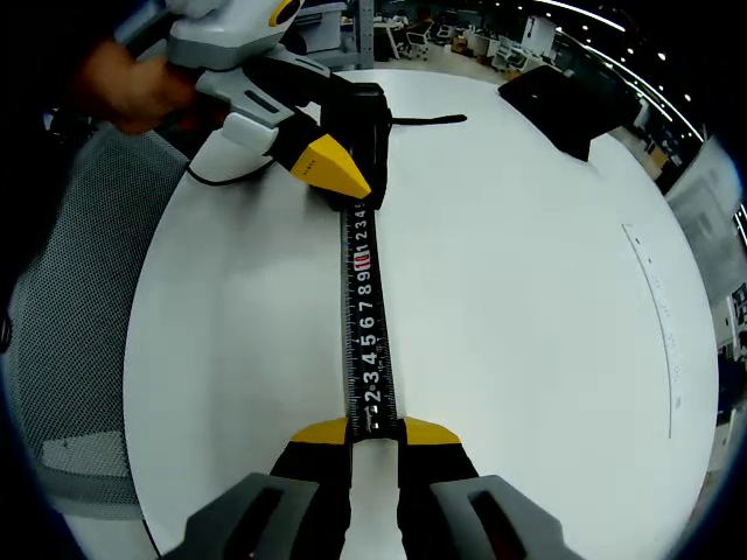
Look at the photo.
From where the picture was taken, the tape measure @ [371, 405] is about 11 centimetres away.
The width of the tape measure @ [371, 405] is 2 centimetres.
